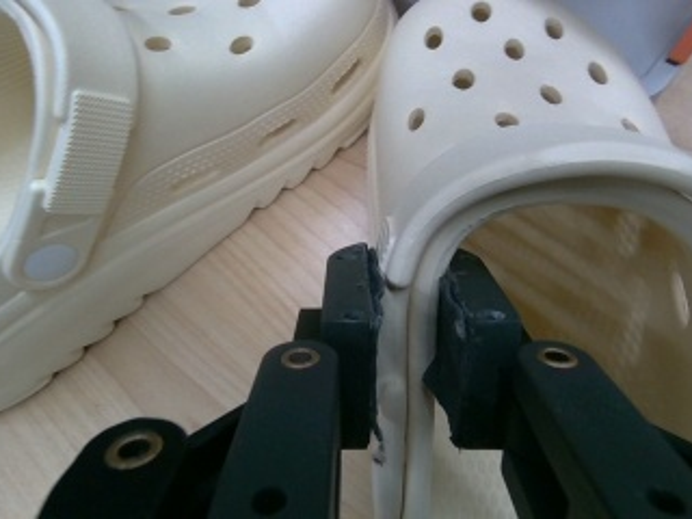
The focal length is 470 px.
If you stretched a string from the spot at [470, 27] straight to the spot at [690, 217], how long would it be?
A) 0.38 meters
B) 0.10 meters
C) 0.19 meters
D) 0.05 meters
B)
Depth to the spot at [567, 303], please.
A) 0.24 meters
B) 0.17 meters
B)
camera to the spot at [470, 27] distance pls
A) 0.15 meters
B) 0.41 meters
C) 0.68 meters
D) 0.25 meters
A)
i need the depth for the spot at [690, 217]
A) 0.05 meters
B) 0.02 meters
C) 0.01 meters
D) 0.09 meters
D)
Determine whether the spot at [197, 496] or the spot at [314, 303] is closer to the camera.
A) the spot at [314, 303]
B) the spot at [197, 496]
B)
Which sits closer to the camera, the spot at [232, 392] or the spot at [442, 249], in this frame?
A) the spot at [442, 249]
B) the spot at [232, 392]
A)
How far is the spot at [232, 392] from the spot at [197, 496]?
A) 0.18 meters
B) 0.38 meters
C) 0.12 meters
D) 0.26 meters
C)
